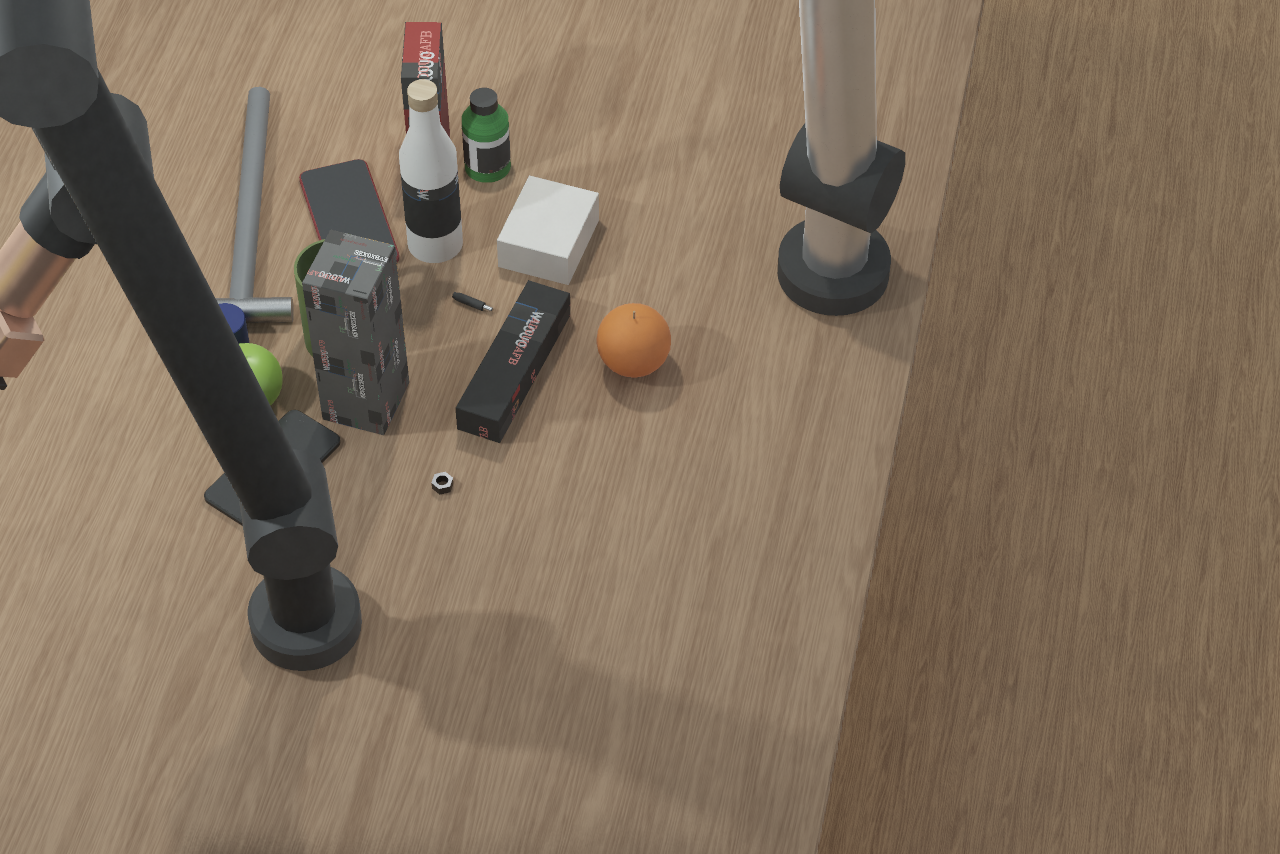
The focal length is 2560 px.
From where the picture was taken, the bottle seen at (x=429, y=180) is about 2.66 meters away.
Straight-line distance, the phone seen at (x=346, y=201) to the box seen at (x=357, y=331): 0.35 meters.
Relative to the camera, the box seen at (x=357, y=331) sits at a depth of 2.49 meters.
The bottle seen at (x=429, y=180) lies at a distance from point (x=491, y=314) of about 0.16 meters.
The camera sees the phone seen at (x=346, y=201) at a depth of 2.81 meters.
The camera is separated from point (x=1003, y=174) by 3.79 meters.
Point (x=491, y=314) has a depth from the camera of 2.72 meters.
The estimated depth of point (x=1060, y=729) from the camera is 3.21 meters.
